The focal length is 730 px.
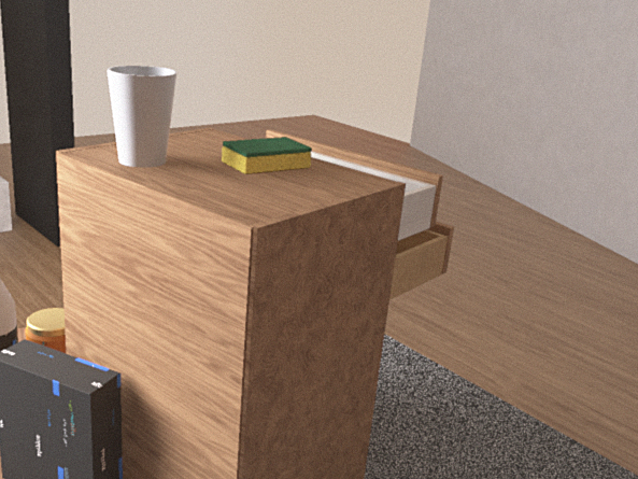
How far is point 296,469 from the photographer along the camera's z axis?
0.936 meters

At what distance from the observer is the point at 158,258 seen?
0.846m

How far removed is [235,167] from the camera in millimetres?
932

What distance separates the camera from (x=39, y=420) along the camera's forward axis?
3.095 ft

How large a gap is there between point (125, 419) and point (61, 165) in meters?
0.352

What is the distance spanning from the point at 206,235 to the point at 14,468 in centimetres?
49.9

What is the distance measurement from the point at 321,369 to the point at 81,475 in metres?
0.353

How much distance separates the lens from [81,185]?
91.7cm

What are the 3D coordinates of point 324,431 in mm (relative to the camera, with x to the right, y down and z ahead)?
(7, 255, 963)

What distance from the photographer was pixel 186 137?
1076 mm

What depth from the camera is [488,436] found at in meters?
1.240

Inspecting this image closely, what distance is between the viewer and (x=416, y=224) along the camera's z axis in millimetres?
1033

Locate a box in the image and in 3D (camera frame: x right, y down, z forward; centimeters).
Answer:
[59,426], at (-34.0, 24.5, 93.0)

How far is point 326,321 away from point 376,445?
38.9 centimetres

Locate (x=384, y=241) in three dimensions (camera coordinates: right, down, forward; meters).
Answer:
(0.084, 0.003, 0.940)
